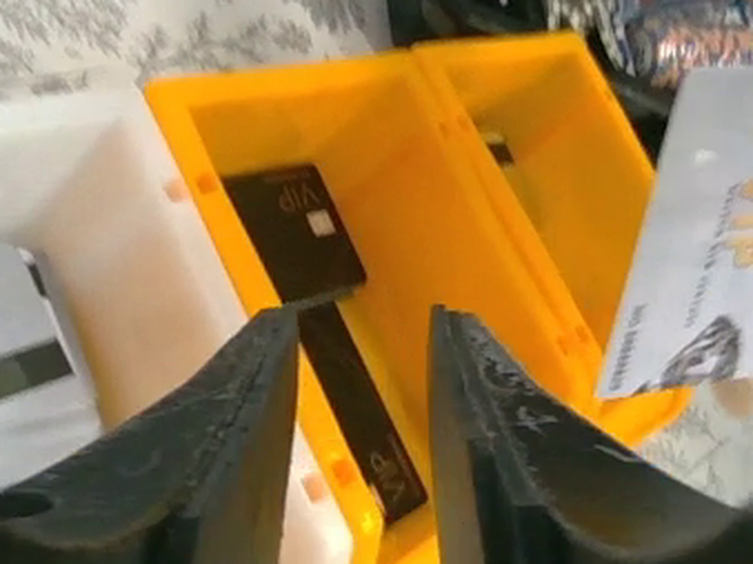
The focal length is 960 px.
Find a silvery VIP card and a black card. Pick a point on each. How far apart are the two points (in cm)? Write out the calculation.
Silvery VIP card: pixel (731, 218), depth ~ 21.3 cm
Black card: pixel (280, 200), depth ~ 36.8 cm
Offset across the image ~ 11.7 cm
Depth offset = 36.8 - 21.3 = 15.5 cm
Straight-line distance = sqrt(offset across the image**2 + depth offset**2) = sqrt(11.7**2 + 15.5**2) = 19.4 cm
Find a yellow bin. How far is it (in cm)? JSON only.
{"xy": [352, 118], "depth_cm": 36.5}
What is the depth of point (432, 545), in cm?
30.5
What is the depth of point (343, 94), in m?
0.338
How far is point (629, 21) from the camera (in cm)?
53.8
